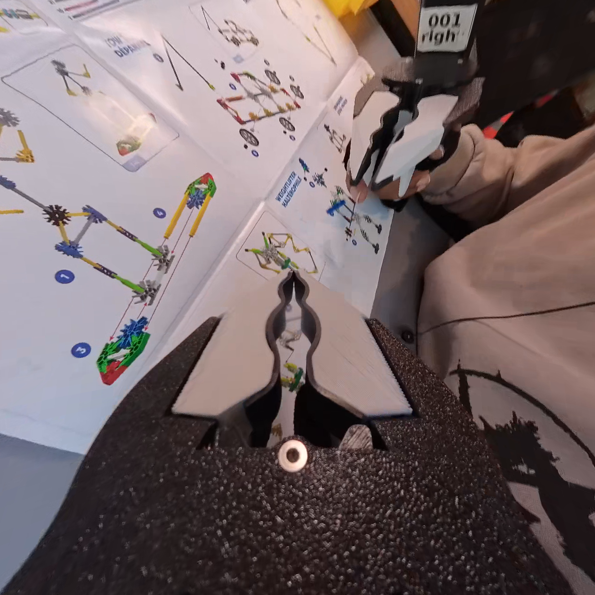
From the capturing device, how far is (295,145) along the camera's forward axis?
0.247 m

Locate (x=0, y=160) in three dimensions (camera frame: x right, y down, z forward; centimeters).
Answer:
(-14.0, -6.5, 11.7)

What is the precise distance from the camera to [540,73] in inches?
33.20

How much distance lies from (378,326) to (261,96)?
256mm

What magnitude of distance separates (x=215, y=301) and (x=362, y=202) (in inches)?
8.60

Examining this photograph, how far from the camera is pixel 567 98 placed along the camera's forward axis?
2072 millimetres

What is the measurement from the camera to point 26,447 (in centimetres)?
10.0

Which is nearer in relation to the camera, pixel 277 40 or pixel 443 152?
pixel 443 152

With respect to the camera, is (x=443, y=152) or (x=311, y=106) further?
(x=311, y=106)

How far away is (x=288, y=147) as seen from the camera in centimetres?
24.1

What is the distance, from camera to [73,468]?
10.6cm

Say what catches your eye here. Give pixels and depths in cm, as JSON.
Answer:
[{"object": "large printed instruction sheet", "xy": [135, 199], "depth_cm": 14.8}]

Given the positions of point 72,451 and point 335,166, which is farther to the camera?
point 335,166

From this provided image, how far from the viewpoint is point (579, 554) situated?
147 millimetres

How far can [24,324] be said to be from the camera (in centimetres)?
10.8

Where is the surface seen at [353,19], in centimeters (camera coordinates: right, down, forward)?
(9.2, -45.9, 41.2)

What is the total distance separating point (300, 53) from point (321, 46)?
2.31 inches

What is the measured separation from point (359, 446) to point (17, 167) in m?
0.189
